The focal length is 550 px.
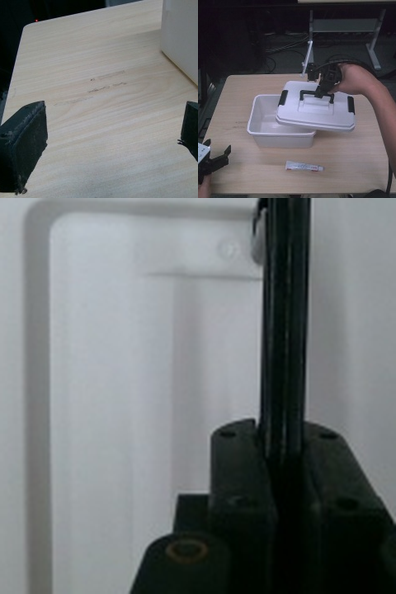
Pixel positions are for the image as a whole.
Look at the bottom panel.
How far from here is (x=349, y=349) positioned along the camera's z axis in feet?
0.528

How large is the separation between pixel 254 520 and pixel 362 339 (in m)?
0.101

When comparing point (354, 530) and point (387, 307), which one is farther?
point (387, 307)

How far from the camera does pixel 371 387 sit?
0.531 feet

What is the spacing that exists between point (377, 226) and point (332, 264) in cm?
1.6

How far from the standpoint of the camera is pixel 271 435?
0.294ft

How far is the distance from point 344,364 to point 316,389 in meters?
0.011

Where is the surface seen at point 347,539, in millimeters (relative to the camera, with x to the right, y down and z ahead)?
(20, 20, 73)

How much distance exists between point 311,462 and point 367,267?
3.54 inches

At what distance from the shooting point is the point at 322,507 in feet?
0.245

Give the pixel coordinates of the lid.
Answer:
[101, 374]

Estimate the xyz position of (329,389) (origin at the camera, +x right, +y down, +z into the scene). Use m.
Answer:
(0.039, -0.002, 0.162)

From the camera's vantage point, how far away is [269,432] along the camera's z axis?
0.294 feet

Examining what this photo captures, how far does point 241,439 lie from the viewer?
0.335 feet

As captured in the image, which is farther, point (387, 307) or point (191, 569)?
point (387, 307)

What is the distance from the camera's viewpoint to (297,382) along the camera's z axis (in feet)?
0.289

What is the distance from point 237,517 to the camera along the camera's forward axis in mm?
75
